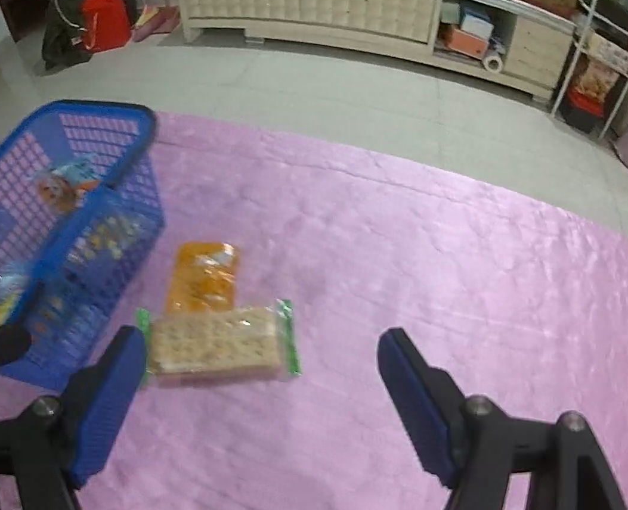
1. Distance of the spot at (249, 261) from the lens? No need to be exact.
34 cm
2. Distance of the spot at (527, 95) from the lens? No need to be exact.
133 cm
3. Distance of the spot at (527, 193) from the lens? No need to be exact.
103 cm
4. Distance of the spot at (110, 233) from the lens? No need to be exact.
25 cm
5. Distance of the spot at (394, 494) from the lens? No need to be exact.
24 cm
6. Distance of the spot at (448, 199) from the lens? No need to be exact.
40 cm
